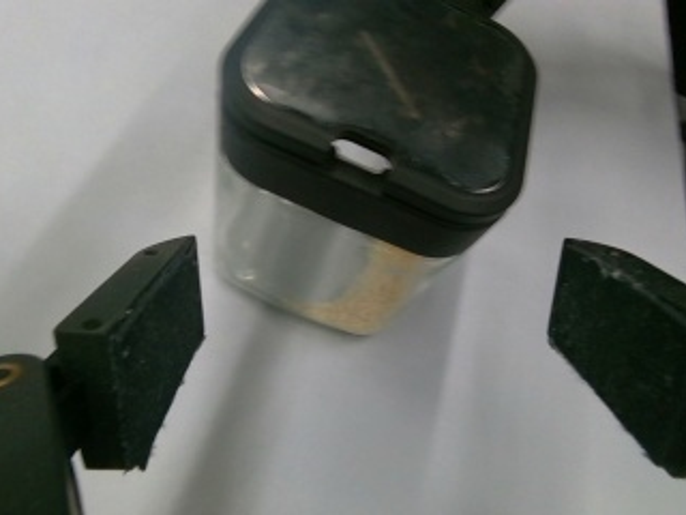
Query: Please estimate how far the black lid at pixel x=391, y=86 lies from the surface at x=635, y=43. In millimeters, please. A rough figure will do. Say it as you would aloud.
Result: three hundred five millimetres
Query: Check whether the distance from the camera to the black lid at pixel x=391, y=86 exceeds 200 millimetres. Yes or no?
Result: no
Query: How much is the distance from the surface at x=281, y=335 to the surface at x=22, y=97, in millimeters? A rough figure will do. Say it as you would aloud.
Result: one hundred forty-three millimetres
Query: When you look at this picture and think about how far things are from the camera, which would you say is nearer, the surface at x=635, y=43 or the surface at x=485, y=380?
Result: the surface at x=485, y=380
